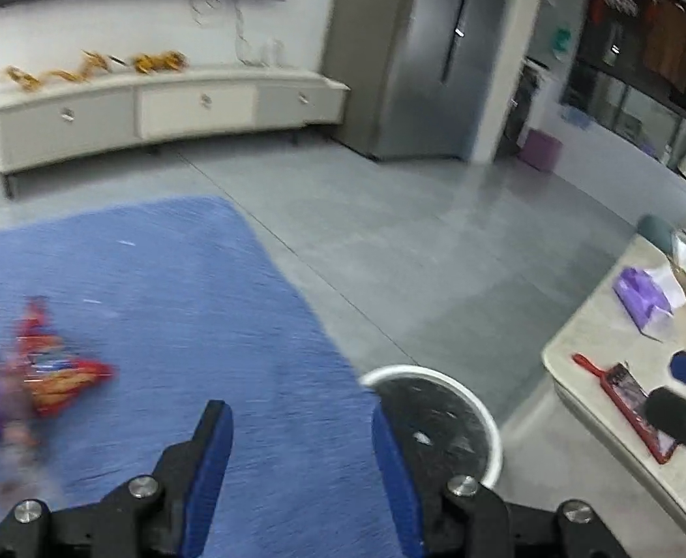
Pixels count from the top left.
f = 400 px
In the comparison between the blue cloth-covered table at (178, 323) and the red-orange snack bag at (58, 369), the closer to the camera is the red-orange snack bag.
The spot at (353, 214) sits 1.60 m from the camera.
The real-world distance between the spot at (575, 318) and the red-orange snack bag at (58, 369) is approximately 0.67 m.
